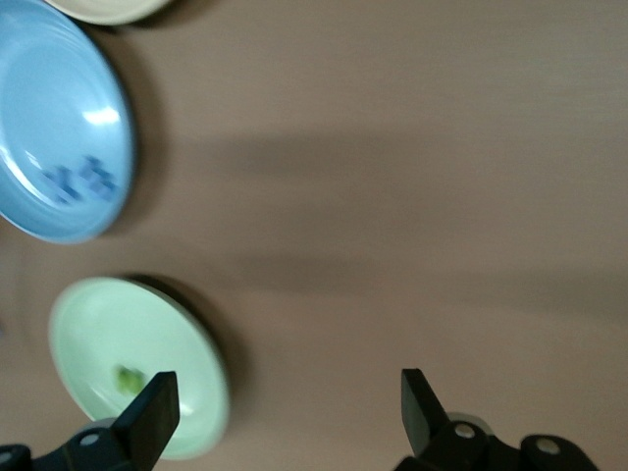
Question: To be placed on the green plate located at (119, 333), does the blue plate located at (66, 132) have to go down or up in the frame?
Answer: down

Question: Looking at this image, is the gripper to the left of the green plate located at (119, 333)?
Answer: no

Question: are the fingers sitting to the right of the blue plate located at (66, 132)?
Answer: yes

